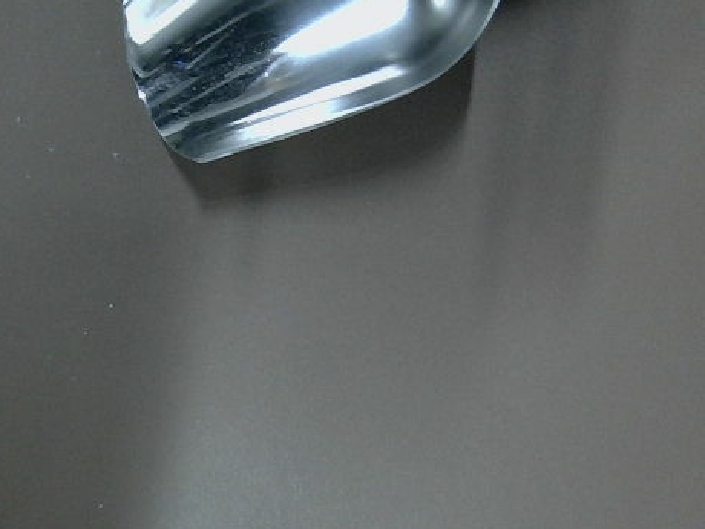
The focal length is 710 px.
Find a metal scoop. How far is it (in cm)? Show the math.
Pixel: (261, 43)
Endpoints: (127, 52), (465, 52)
Span in pixels = 465 - 127 = 338 px
Real span ≈ 13.0 cm
Depth = focal length × real span / span in pixels = 710 × 13.0 / 338 = 27.3 cm
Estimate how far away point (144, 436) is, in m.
0.305
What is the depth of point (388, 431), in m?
0.298
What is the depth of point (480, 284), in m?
0.292
